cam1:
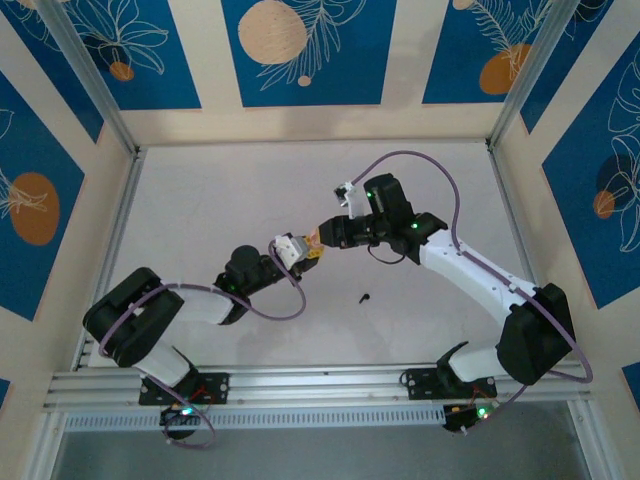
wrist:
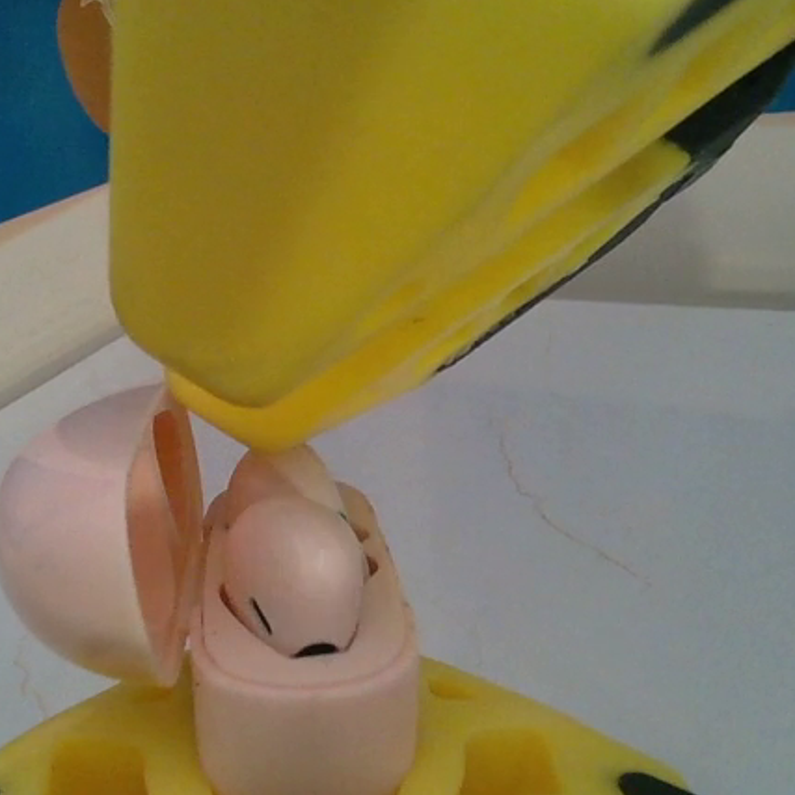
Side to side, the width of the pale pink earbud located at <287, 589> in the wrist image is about 1.2 cm.
